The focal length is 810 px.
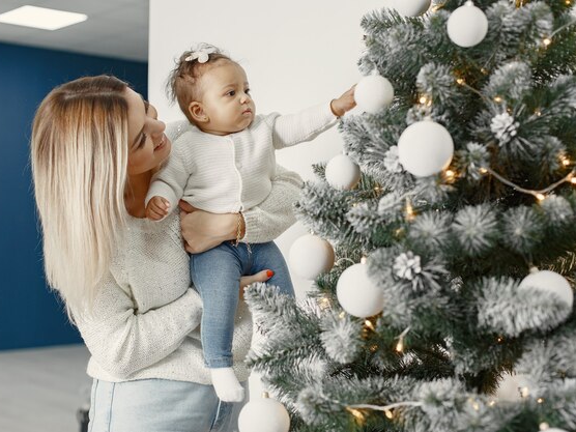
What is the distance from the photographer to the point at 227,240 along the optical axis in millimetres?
1450

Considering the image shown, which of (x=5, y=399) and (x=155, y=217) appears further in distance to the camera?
(x=5, y=399)

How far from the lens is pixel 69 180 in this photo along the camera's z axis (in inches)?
50.0

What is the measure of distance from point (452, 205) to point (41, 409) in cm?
472

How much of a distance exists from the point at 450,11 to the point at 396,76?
4.3 inches

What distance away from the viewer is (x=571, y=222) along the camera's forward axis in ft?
3.03

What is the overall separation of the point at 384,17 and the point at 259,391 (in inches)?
51.8

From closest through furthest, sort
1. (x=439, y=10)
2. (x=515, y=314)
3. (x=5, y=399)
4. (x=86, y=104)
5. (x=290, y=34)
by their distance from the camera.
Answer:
(x=515, y=314), (x=439, y=10), (x=86, y=104), (x=290, y=34), (x=5, y=399)

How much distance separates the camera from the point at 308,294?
1.19 meters

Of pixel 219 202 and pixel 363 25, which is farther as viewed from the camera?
pixel 219 202

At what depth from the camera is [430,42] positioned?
1.03 meters

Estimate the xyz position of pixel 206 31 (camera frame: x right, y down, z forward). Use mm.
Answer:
(-236, -535, 2357)

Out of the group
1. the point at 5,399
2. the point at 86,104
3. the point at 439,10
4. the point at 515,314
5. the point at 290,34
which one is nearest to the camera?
the point at 515,314

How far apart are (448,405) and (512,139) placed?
319 millimetres

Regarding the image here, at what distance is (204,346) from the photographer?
1393 mm

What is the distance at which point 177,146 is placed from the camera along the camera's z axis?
4.82ft

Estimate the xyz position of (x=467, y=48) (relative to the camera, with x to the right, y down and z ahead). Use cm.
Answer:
(23, -21, 102)

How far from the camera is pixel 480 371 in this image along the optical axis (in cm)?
109

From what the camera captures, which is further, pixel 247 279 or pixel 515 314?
pixel 247 279

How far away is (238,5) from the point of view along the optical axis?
226 centimetres

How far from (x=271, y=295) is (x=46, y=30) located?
5986 mm

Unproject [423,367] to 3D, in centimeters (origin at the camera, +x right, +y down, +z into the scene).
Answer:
(19, 22, 115)

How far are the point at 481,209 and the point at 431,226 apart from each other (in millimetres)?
60
